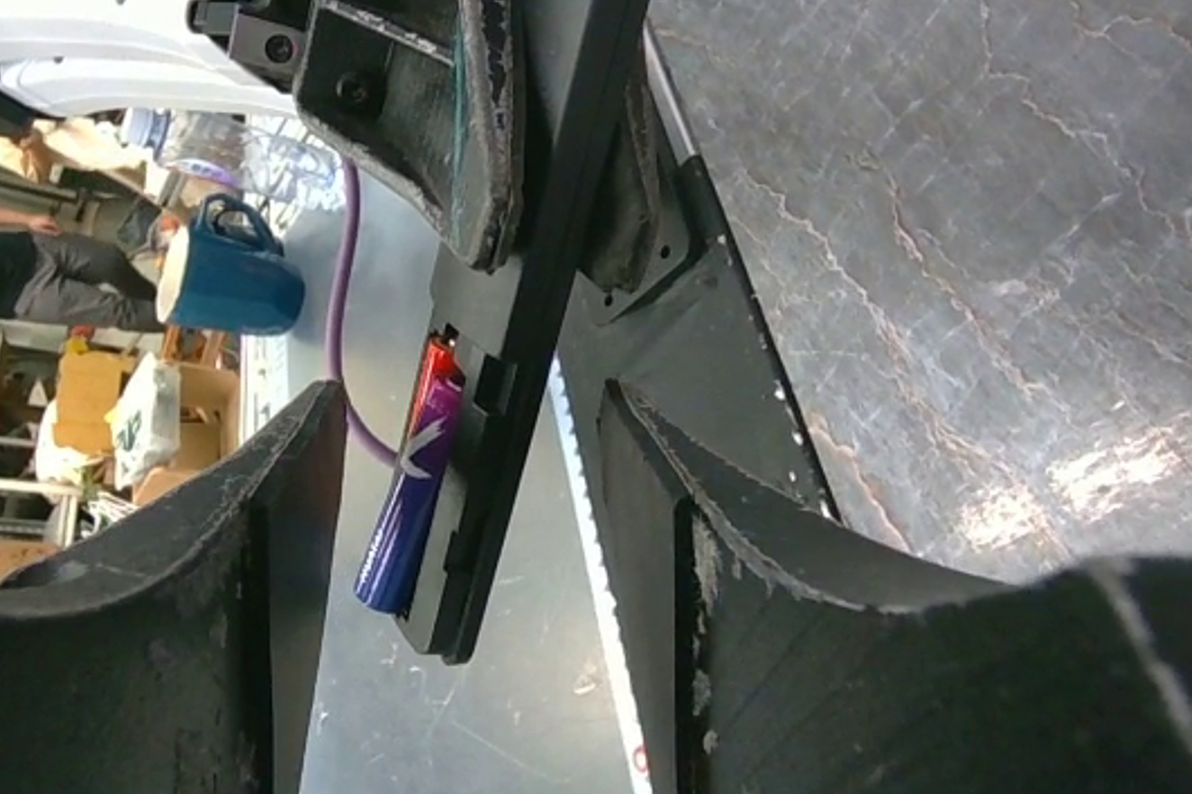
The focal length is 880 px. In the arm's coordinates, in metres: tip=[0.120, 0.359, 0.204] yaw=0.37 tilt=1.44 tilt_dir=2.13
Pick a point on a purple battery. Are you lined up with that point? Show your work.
Purple battery: pixel (410, 504)
Where the gripper would land, going straight down: (468, 397)
Offset right in the picture ~ -0.009 m
Offset up in the picture ~ -0.017 m
Picture right, in the arm's axes = (cos(yaw), sin(yaw)) = (cos(0.37), sin(0.37)) = (0.932, 0.362)
Picture up, in the arm's axes = (-sin(yaw), cos(yaw)) = (-0.362, 0.932)
Move = offset right * picture right + offset up * picture up = -0.009 * (0.932, 0.362) + (-0.017) * (-0.362, 0.932) = (-0.002, -0.019) m
Target = tip + move = (0.120, 0.359) + (-0.002, -0.019) = (0.118, 0.340) m
Distance to move = sqrt((-0.002)**2 + (-0.019)**2) = 0.019 m
Lined up (within 0.02 m)? 0.019 < 0.02, so yes
